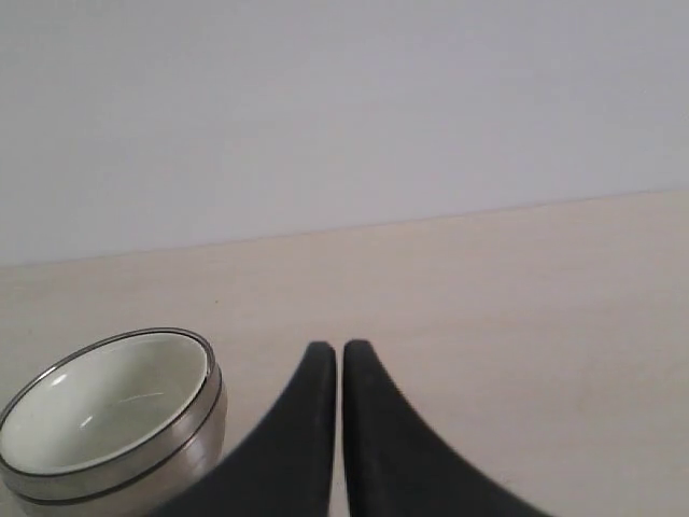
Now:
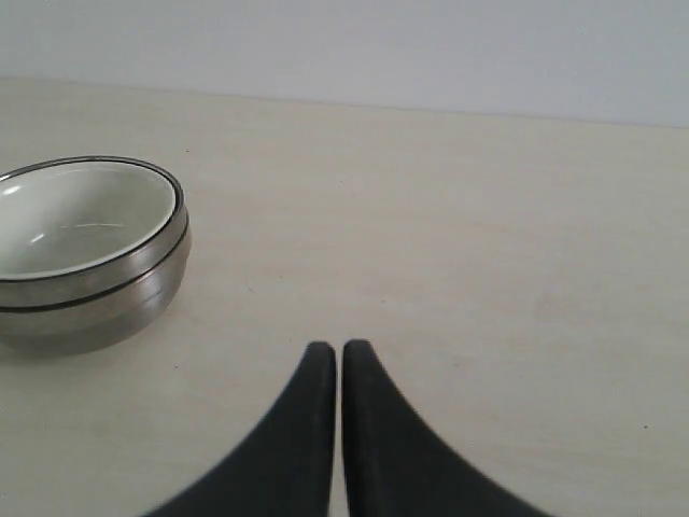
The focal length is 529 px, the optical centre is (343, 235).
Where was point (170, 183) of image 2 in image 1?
[200, 344]
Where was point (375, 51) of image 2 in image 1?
[369, 175]
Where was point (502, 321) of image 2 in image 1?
[546, 419]
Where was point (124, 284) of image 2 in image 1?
[170, 456]
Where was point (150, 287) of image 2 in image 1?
[194, 452]
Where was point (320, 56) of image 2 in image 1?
[321, 190]
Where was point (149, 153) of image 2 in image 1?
[179, 312]
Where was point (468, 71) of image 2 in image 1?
[459, 175]
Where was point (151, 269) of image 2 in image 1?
[193, 435]
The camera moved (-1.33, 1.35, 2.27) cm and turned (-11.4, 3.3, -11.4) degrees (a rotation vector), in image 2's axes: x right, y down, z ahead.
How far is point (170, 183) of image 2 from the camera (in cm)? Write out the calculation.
Match in image 1: (200, 344)
Lens distortion: small
With the camera's turn undone = (200, 344) rotated by (11.4, -3.3, 11.4) degrees = (161, 206)
Shift in y = 206 - 183 = 23 px
Pixels from centre = 206 - 235 = -29 px
Depth = (focal length * move down - pixels from centre * move ahead) / shift = (529 * 1.35 - (-29) * 2.27) / 23 = (714.15 - (-65.83)) / 23 = 779.98 / 23 = 33.9 cm
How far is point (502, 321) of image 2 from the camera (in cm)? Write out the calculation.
Match in image 1: (546, 419)
Lens distortion: small
With the camera's turn undone = (546, 419) rotated by (11.4, -3.3, 11.4) degrees = (475, 336)
Shift in x = 475 - 502 = -27 px
Pixels from centre = 475 - 343 = 132 px
Depth = (focal length * move right - pixels from centre * move ahead) / shift = (529 * (-1.33) - 132 * 2.27) / (-27) = (-703.57 - 299.64) / (-27) = -1003.21 / (-27) = 37.2 cm
